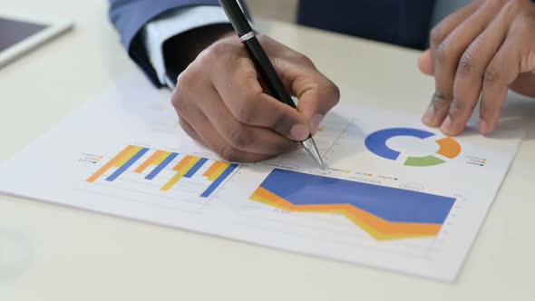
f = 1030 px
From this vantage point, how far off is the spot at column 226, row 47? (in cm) 61.8 centimetres.
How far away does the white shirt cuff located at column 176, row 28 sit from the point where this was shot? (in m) 0.723 metres.
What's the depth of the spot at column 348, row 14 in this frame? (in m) 0.882 metres.
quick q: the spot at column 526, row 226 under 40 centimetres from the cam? No.
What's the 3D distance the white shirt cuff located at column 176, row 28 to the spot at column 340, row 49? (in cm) 13.1 centimetres.
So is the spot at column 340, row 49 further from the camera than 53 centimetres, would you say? Yes.
